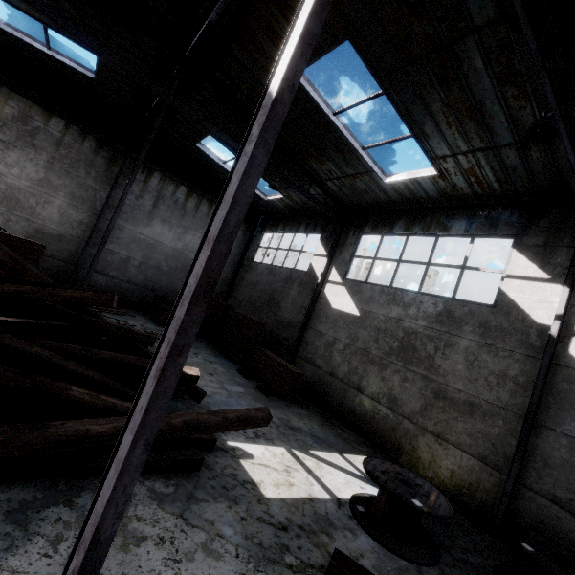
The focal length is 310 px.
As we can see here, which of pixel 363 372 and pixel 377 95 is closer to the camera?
pixel 377 95

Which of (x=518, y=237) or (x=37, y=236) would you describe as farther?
(x=37, y=236)

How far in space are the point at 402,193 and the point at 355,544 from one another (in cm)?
963

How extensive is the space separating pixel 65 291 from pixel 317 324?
9001 millimetres

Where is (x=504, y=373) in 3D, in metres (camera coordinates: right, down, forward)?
(5.19, 2.05, 7.24)

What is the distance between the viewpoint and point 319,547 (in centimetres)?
422

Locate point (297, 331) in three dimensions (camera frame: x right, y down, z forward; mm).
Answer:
(423, 1922, 13468)

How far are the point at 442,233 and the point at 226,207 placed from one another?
950 centimetres

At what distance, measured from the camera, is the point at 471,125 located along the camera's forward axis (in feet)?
22.3

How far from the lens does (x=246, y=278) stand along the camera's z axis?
1864 centimetres

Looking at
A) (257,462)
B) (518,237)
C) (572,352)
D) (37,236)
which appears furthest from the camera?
(37,236)

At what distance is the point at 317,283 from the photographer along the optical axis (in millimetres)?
13124

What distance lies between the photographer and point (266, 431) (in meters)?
7.35

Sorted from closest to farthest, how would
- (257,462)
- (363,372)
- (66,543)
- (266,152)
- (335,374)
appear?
(266,152) < (66,543) < (257,462) < (363,372) < (335,374)

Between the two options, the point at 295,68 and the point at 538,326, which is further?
the point at 538,326

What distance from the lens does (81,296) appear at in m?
5.41

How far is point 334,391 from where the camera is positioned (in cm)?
1087

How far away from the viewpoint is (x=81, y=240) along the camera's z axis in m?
15.0

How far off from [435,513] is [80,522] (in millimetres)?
4790

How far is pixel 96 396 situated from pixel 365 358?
8033 mm

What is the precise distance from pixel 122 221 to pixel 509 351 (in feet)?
55.5

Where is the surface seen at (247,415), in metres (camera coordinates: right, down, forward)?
(-0.67, 2.15, 5.21)

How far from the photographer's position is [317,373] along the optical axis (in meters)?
11.8
